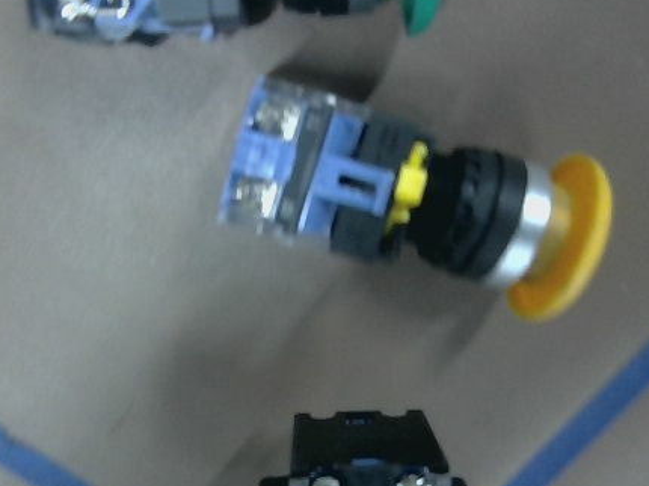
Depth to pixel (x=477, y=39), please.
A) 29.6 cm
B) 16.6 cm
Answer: B) 16.6 cm
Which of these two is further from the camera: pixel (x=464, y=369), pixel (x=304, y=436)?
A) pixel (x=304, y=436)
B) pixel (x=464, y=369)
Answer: B) pixel (x=464, y=369)
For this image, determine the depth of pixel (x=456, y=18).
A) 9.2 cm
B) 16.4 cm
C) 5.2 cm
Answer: B) 16.4 cm
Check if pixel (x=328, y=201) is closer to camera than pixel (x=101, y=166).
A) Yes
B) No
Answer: A) Yes
